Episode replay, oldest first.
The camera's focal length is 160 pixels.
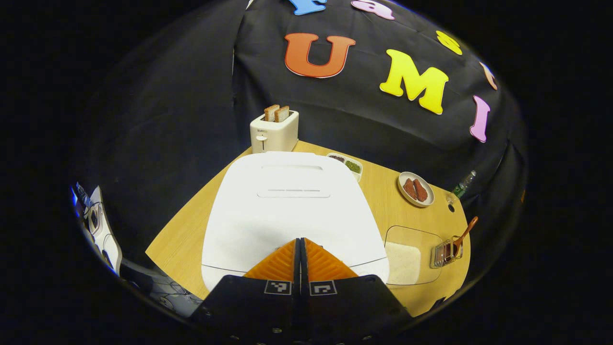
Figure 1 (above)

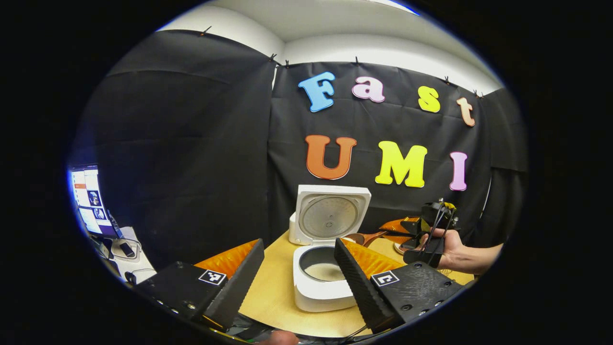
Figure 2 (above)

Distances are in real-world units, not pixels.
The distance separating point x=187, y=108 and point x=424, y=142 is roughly 1318 mm.
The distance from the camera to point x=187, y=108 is 487 mm.
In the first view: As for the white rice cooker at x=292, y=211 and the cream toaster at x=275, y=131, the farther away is the cream toaster.
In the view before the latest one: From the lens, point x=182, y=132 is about 494 mm away.
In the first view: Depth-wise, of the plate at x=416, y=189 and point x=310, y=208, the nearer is point x=310, y=208.
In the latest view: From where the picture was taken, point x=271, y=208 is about 1021 mm away.
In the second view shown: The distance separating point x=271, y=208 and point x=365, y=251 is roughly 979 mm.
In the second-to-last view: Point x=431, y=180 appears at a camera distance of 671 mm.
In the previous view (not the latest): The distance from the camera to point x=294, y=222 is 181 mm.
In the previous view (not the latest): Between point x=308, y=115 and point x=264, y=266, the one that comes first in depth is point x=264, y=266.
